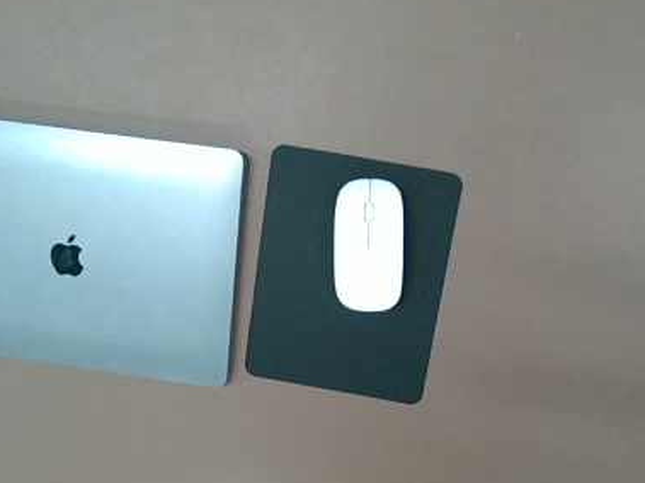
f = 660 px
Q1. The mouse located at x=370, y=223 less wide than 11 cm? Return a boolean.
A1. True

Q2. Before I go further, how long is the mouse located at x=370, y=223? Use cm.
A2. It's 11.2 cm long.

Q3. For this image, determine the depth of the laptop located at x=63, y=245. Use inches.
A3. Roughly 22.7 in.

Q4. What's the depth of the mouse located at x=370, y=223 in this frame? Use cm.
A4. Depth: 54.7 cm.

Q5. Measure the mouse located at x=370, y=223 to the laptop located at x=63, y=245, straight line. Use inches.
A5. I get 10.7 in.

